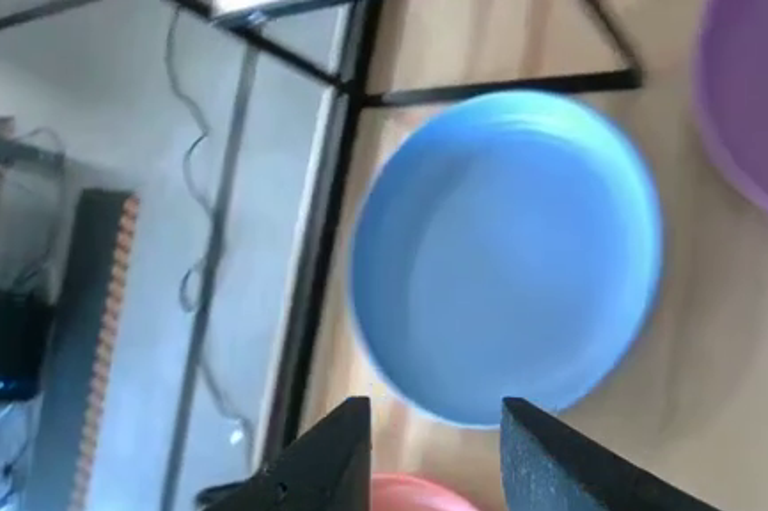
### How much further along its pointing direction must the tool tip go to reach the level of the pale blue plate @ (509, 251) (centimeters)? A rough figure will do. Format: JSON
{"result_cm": 25}

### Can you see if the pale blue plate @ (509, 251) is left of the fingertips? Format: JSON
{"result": false}

